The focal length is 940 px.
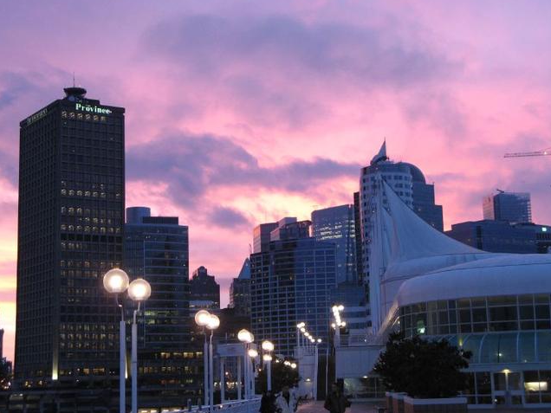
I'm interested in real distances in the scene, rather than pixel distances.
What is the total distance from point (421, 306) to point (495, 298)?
6191mm

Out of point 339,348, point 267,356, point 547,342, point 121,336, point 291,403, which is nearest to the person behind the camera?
point 121,336

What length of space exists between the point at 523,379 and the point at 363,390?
2476cm

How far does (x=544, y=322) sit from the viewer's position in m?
55.2

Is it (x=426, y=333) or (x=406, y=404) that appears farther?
(x=426, y=333)

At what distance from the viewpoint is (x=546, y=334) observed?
54376 millimetres

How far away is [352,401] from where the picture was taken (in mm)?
73895

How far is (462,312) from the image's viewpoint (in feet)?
189

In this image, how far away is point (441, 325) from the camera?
193 feet

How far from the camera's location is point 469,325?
57.1 m

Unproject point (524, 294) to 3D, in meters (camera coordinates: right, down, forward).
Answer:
(14.72, 5.22, 55.52)

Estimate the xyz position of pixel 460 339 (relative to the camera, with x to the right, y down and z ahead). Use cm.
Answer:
(1118, 807, 5681)

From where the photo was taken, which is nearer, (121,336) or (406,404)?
(121,336)

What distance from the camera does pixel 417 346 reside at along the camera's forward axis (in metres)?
33.4

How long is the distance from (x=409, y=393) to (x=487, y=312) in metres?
24.5

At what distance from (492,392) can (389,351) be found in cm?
1711

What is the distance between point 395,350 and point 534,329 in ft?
66.6

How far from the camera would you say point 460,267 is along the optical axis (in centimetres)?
6035

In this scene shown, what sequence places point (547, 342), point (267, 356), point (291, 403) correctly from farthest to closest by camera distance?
point (547, 342) > point (267, 356) > point (291, 403)

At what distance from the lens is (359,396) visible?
75.6 meters

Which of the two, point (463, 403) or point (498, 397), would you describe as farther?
point (498, 397)

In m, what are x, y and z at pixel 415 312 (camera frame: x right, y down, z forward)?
(9.25, 6.99, 62.11)

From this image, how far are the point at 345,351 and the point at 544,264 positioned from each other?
2444 cm
